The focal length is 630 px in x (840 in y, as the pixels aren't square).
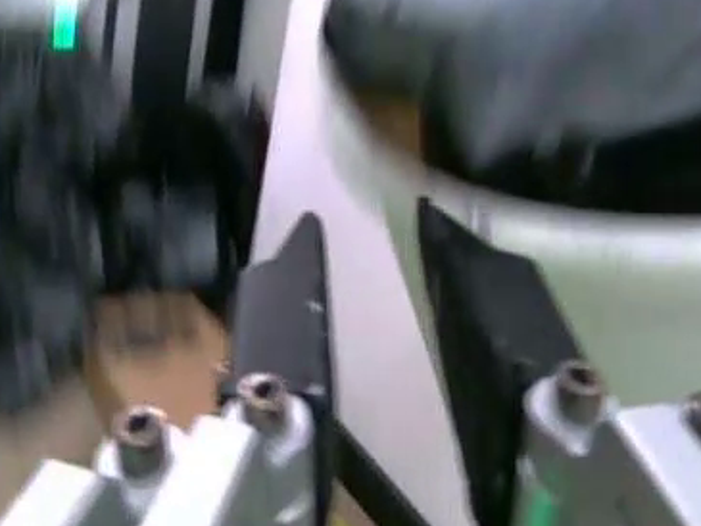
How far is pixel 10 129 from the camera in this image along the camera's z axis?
77.8 cm

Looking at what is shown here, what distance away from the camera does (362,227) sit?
76.5 cm

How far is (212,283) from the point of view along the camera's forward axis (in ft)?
3.204

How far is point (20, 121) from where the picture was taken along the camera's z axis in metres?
0.779
